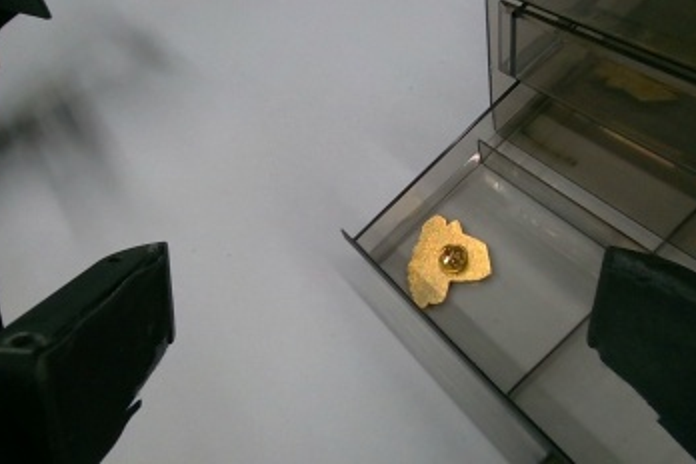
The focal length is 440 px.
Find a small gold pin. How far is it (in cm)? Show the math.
Position in the image: (449, 259)
Opposite edges: (409, 276), (474, 238)
Size in the image = √((474 − 409)² + (276 − 238)²) = 75 px
Real size ≈ 3.0 cm
Distance = focal length × real size / size in the image = 440 × 3.0 / 75 = 17.6 cm
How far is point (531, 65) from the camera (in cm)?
14.6
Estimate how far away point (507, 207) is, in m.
0.18
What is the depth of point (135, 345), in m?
0.07
